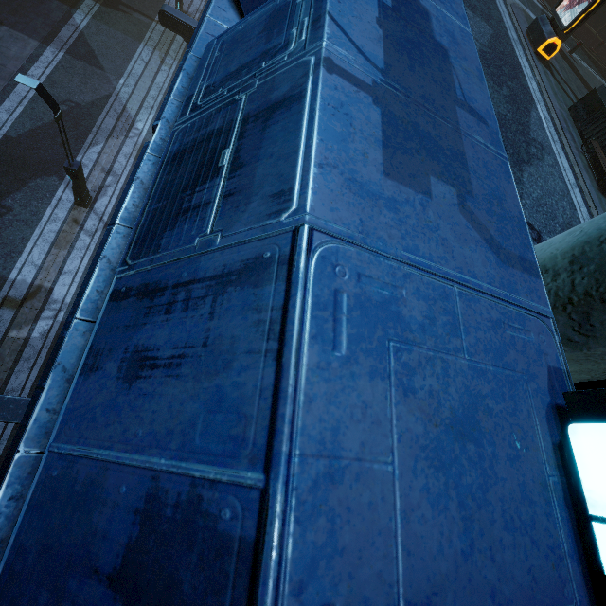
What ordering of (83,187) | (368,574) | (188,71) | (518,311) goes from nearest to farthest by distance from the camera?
(368,574) → (518,311) → (188,71) → (83,187)

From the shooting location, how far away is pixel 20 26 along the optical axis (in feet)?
53.0

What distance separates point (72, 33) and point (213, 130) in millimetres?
25155

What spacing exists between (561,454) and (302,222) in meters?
1.14

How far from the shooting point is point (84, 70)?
1689 centimetres

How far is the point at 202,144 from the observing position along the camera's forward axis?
4.71ft

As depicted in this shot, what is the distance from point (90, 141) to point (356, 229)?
20.0 metres

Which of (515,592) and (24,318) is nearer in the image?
(515,592)

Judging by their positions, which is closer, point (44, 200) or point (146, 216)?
point (146, 216)

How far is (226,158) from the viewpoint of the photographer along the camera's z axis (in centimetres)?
126

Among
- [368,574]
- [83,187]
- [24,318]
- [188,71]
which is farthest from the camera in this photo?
[83,187]

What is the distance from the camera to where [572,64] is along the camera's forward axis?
14.4 m

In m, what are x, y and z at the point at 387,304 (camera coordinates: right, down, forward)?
(0.25, 0.00, 0.91)

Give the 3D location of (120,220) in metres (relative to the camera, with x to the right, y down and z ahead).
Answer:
(-0.90, -0.41, 1.49)

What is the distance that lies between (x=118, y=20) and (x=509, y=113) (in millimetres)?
24162

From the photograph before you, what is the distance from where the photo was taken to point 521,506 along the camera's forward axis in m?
0.85

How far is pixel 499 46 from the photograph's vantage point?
33.2 ft

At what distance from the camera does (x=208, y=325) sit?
35.2 inches

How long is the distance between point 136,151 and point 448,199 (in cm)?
1964

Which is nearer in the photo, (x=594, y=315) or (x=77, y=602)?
(x=77, y=602)

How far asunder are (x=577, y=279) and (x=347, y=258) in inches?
61.4

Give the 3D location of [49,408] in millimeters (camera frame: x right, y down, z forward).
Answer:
(-945, 394, 1130)

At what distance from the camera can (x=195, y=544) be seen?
634mm
